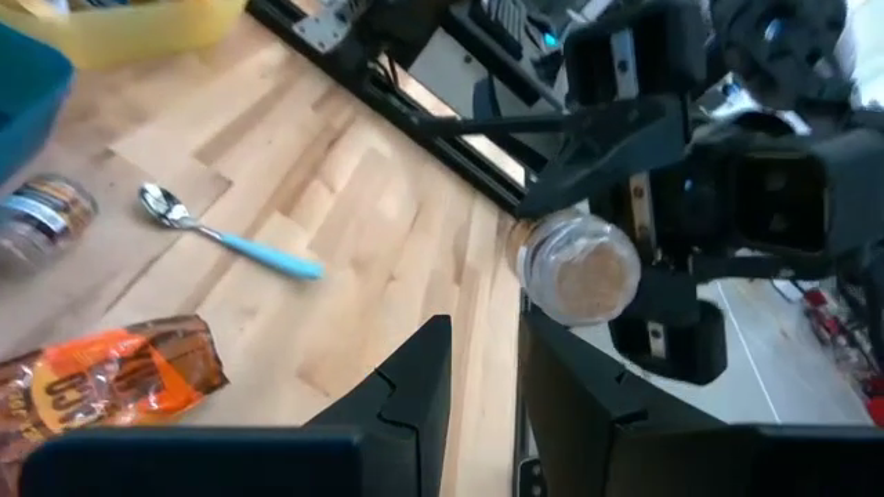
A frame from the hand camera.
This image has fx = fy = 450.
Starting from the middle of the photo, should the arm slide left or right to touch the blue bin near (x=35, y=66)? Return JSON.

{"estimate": "left"}

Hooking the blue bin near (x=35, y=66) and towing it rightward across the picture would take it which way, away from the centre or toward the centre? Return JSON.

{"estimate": "toward the centre"}

